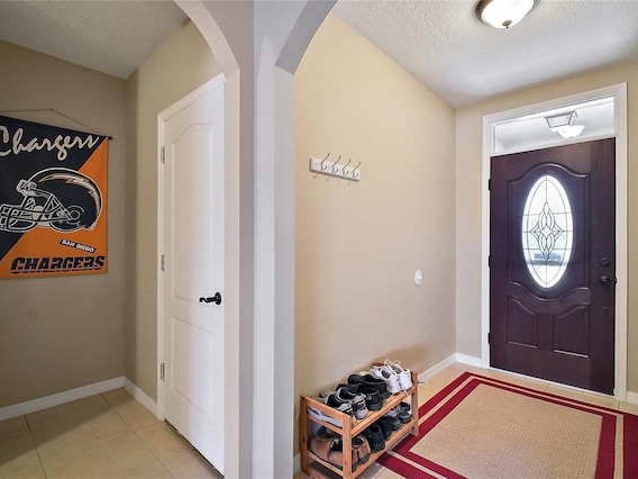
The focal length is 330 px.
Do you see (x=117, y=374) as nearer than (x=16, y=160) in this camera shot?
No

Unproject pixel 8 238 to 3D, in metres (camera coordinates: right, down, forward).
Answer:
(-2.14, 0.00, 2.33)

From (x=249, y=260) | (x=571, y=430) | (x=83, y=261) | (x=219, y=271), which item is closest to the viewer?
(x=249, y=260)

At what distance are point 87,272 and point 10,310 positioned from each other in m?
0.50

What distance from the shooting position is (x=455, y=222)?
3473mm

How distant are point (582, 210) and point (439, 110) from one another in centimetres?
152

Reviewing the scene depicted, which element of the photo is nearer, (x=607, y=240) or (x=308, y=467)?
(x=308, y=467)

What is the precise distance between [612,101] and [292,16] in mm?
2893

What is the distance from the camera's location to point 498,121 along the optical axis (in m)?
3.21

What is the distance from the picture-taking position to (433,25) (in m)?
2.12

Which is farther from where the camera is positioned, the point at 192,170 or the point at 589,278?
the point at 589,278

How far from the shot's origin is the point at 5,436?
82.5 inches

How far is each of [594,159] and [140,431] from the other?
12.9 feet

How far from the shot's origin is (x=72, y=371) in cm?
259

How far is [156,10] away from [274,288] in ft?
6.06

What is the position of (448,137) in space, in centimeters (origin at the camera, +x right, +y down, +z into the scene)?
(132, -103, 335)

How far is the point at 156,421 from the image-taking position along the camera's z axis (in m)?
2.25

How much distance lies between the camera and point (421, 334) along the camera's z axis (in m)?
2.89

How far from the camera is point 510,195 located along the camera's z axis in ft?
10.2

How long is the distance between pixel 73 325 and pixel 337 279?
2.13 m

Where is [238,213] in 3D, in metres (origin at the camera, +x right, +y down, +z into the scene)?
(-0.33, -0.11, 1.39)

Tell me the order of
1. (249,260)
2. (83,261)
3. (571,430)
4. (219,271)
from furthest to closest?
(83,261)
(571,430)
(219,271)
(249,260)

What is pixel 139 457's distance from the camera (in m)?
1.89
